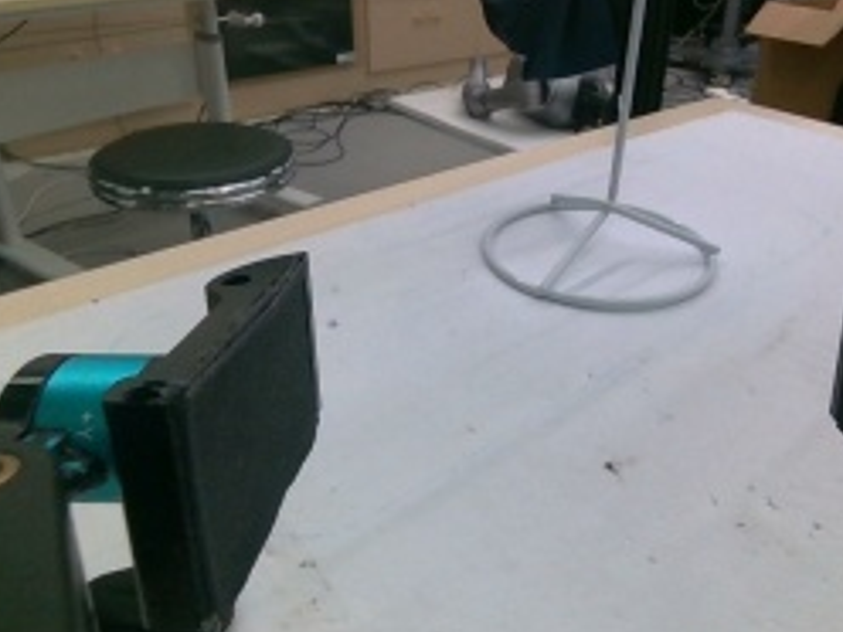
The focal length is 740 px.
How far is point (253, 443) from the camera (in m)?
0.080
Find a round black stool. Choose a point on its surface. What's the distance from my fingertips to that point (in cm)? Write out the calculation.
Where the fingertips would meet: pixel (566, 313), depth ≈ 11.4 cm
Round black stool: pixel (195, 168), depth ≈ 112.0 cm
Ahead = object depth - fingertip depth = 112.0 - 11.4 = 100.6 cm
Right of the fingertips ≈ -47.8 cm
Down from the fingertips ≈ -15.4 cm
Straight-line distance = √(ahead² + right² + down²) = √(100.6² + (-47.8)² + (-15.4)²) = 112.4 cm
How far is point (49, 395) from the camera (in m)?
0.075
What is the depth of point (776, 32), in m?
2.141
